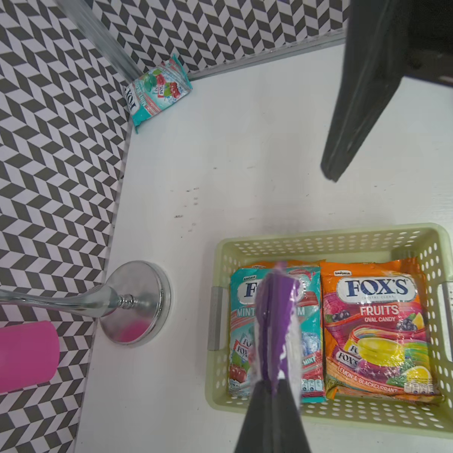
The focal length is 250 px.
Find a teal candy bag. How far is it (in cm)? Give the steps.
Position in the image: (161, 87)
Opposite edges: (129, 109), (186, 72)
Apparent size = √((186 − 129)² + (109 − 72)²) = 68 px
True size ≈ 14.3 cm
Depth = focal length × true size ÷ apparent size = 250 × 14.3 ÷ 68 = 52.6 cm
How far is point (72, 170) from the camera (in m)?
0.47
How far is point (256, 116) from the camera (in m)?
0.49
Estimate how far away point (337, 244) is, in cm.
35.2
